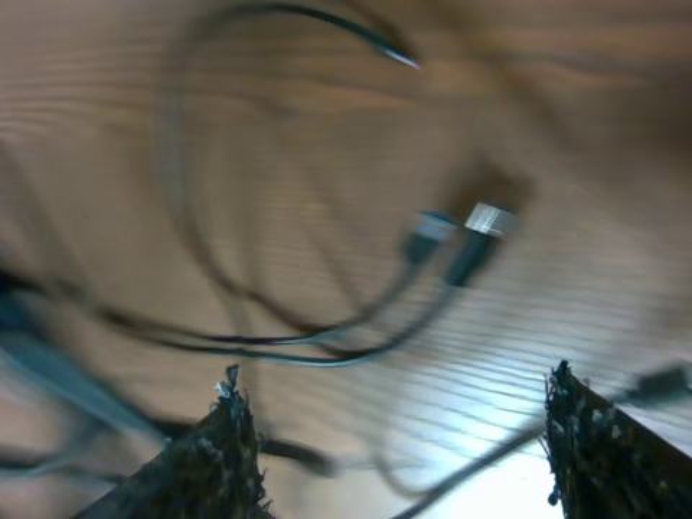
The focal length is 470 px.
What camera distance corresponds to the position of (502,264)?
20.2 centimetres

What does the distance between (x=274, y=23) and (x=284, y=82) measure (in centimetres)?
3.7

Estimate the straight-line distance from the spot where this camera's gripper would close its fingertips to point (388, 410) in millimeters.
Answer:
150

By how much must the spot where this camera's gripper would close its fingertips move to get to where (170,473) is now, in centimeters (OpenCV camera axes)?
(-3.3, -0.4, -2.6)

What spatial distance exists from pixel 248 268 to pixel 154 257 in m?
0.093

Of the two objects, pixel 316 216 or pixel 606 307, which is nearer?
pixel 606 307

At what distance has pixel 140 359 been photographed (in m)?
0.358

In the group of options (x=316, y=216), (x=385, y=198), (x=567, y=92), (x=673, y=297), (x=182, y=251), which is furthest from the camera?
(x=182, y=251)

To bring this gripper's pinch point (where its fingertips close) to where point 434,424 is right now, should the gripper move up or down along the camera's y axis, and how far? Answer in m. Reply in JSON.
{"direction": "down", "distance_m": 0.045}

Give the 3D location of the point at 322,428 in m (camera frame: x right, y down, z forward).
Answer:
(-0.012, 0.094, 0.263)

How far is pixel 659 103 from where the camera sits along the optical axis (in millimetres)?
166

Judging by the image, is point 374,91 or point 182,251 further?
point 182,251

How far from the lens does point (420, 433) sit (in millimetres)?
228

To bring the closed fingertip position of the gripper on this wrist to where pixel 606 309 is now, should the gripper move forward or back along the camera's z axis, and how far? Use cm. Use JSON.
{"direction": "forward", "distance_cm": 8.4}

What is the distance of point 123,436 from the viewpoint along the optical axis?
37.3cm

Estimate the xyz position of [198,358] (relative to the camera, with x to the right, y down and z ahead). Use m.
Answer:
(-0.097, 0.066, 0.321)

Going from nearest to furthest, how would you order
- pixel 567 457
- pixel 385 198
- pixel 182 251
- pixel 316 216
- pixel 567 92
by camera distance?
pixel 567 457 < pixel 567 92 < pixel 385 198 < pixel 316 216 < pixel 182 251

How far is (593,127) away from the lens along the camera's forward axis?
17.9 centimetres

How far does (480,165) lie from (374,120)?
0.063 metres

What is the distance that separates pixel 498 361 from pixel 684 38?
14.7 cm

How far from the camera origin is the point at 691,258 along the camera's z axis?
0.161m

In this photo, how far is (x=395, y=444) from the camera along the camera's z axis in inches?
9.29

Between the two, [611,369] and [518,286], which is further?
[518,286]

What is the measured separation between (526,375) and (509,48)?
0.470 ft

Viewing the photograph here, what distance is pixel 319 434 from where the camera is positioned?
26.4 centimetres

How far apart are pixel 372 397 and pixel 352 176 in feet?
0.380

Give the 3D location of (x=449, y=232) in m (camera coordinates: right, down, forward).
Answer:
(0.049, -0.013, 0.216)
